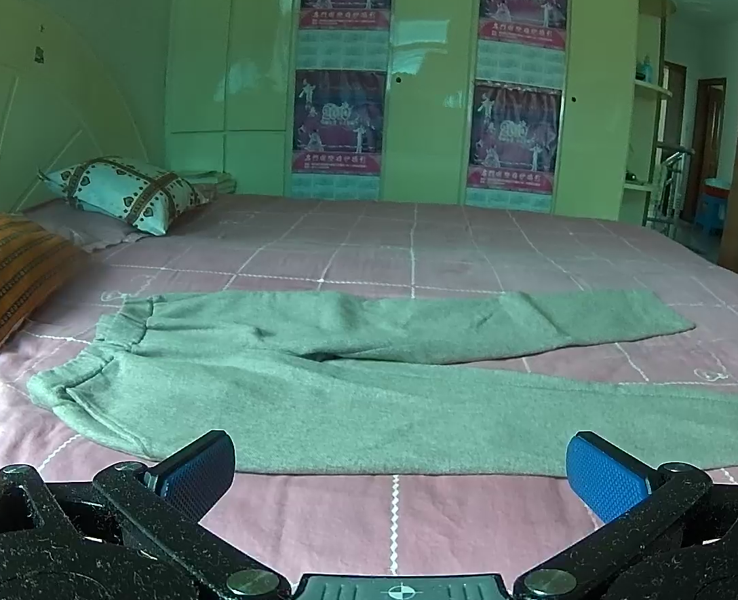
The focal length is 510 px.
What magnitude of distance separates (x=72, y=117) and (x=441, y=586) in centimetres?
166.4

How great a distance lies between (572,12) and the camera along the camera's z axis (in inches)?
70.89

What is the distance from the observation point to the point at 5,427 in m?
0.398

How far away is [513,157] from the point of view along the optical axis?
204.5 centimetres

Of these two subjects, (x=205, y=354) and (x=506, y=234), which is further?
(x=506, y=234)

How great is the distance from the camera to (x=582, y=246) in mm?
1182

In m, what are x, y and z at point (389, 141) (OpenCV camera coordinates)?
(0.078, -0.659, 2.046)

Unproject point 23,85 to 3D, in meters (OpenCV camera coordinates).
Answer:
(-0.934, -0.575, 1.039)

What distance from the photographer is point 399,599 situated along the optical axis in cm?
5.9

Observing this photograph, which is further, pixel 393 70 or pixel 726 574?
pixel 393 70

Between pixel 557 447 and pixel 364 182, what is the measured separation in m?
1.815

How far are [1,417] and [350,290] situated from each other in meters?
0.537

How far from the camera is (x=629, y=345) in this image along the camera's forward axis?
0.646 metres

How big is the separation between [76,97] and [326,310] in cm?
123.0

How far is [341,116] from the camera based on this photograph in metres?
2.016

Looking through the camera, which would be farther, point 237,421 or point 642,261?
point 642,261

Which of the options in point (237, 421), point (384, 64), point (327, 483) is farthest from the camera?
point (384, 64)

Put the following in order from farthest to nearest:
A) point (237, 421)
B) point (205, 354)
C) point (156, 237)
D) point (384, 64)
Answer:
point (384, 64), point (156, 237), point (205, 354), point (237, 421)

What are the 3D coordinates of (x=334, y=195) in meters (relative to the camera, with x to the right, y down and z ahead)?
(-0.147, -0.444, 2.126)

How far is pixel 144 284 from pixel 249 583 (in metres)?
0.831

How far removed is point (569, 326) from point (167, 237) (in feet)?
2.787

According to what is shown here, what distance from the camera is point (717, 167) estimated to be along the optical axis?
4.824m

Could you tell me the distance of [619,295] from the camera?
803 mm
